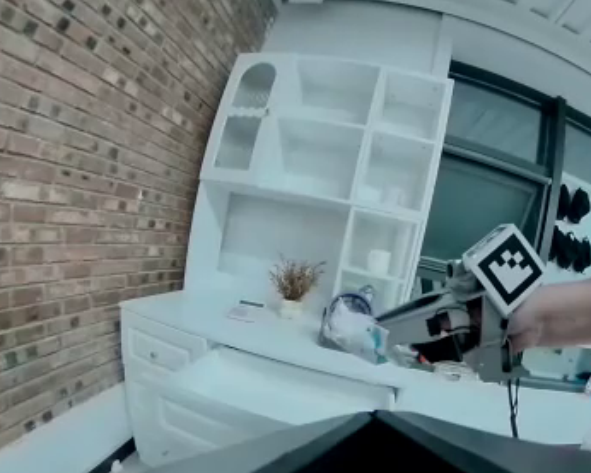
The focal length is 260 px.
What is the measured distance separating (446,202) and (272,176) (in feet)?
3.72

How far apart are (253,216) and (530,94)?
7.024ft

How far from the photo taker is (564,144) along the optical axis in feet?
3.88

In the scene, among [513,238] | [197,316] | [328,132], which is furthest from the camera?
[328,132]

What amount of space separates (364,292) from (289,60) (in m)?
1.10

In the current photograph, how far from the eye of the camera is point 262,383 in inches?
28.33

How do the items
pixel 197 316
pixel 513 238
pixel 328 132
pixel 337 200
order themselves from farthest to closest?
pixel 328 132
pixel 337 200
pixel 197 316
pixel 513 238

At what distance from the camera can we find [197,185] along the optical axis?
1.39 metres

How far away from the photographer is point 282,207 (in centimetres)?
136.9

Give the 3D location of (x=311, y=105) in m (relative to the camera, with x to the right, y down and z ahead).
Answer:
(0.063, -0.694, 1.342)

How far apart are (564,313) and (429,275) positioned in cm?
142.6

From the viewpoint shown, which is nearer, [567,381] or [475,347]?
[475,347]

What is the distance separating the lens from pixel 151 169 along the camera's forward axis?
1090mm

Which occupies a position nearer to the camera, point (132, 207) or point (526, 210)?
point (132, 207)

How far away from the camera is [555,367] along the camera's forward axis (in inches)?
49.23

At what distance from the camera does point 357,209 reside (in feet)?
3.31

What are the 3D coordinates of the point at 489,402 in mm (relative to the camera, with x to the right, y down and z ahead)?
(1153, 992, 1060)

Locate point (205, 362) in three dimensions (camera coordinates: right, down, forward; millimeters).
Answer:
(-275, 352, 697)

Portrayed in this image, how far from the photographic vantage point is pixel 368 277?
1.03 m

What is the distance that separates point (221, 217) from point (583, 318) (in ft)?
4.71

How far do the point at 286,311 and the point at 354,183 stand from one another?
0.59 metres

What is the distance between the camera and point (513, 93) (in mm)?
1430

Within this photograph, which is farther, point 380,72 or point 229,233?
point 229,233
